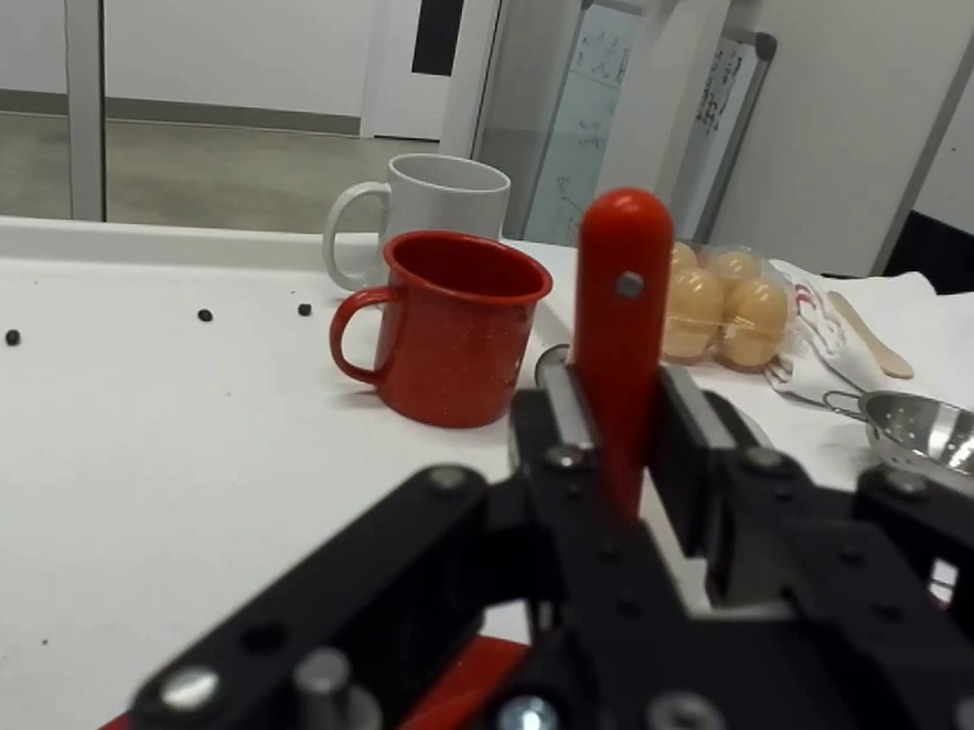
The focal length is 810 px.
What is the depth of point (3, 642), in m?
0.266
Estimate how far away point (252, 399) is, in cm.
41.4
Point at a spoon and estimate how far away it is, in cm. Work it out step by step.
Location: (627, 267)
Edge pixels: (571, 347), (661, 356)
Size in the image = √((661 − 571)² + (356 − 347)²) = 90 px
Actual size ≈ 1.8 cm
Depth = focal length × actual size / size in the image = 810 × 1.8 / 90 = 16.2 cm
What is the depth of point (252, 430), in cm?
39.1
